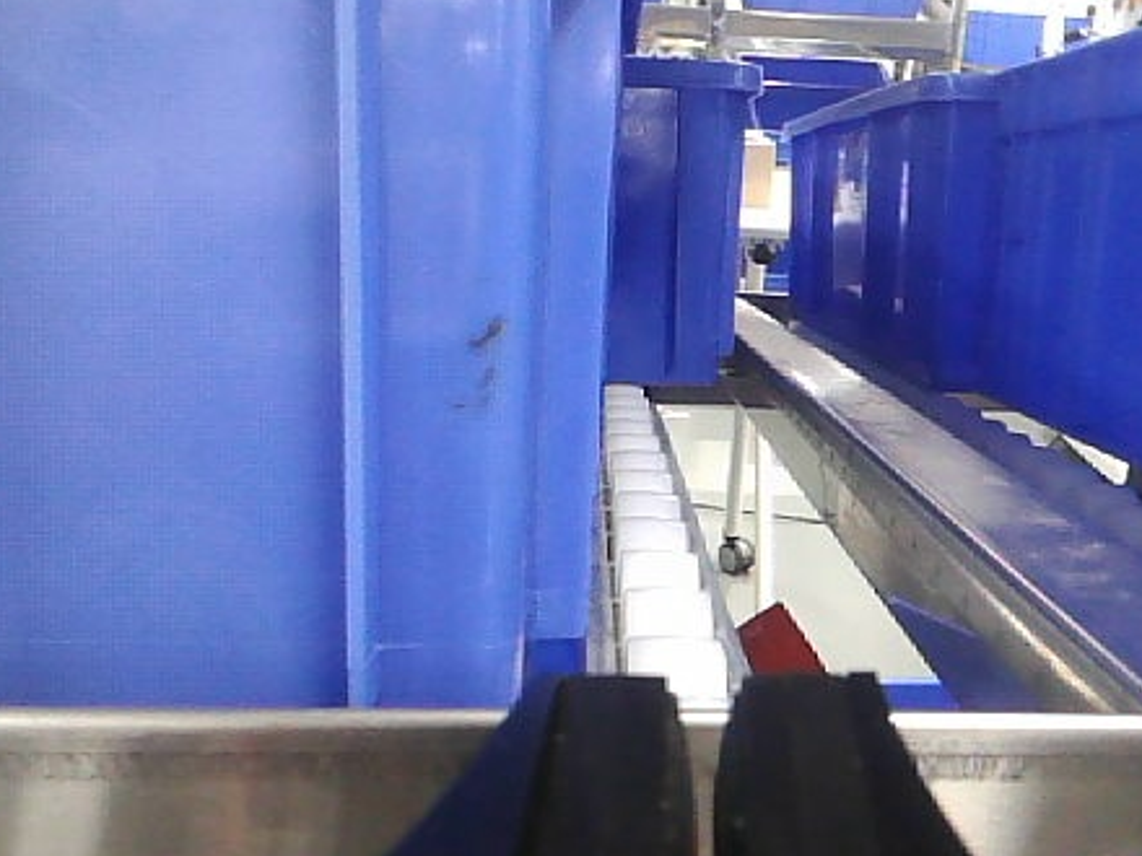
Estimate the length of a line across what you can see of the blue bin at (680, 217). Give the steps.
Real size: about 18.2 cm
Endpoints: (667, 383), (693, 59)
Size in the image = sqrt((693 - 667)^2 + (383 - 59)^2) = 325 px
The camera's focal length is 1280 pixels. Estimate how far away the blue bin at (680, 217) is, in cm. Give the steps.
Distance from the camera = focal length * real size / size in the image = 1280 * 18.2 / 325 = 71.7 cm
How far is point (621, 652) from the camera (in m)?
0.289
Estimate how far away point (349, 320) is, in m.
0.193
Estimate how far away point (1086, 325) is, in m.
0.545
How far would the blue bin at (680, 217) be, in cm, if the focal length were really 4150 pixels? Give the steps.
Distance from the camera = focal length * real size / size in the image = 4150 * 18.2 / 325 = 232.4 cm
